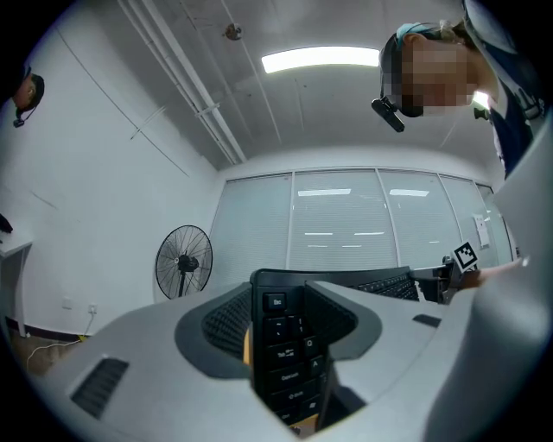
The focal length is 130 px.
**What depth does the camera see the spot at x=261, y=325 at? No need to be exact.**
8 centimeters.

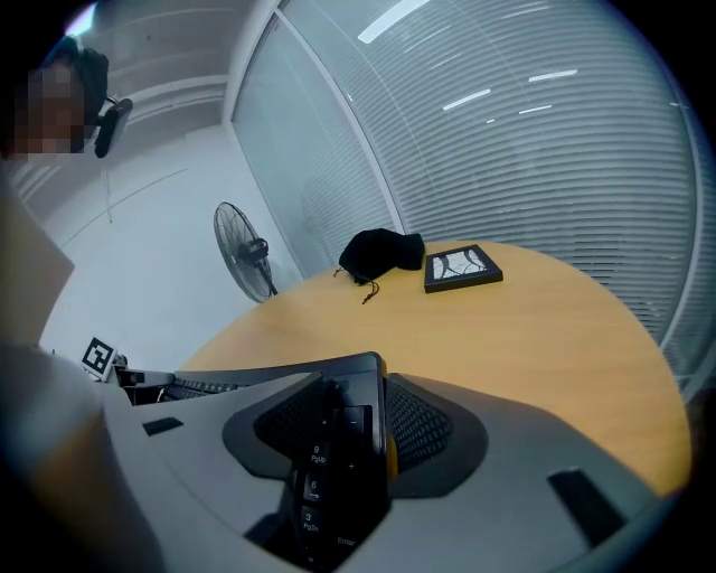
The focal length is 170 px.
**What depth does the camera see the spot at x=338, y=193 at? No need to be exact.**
81 centimeters.

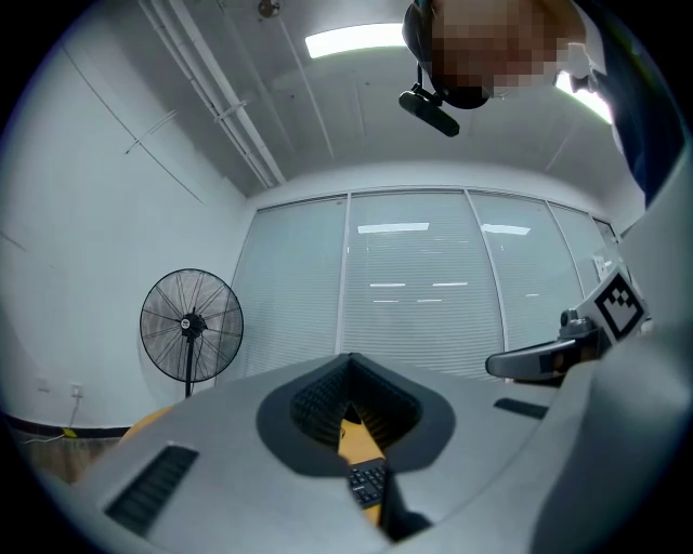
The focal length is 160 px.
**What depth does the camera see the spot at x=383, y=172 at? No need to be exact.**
149 centimeters.

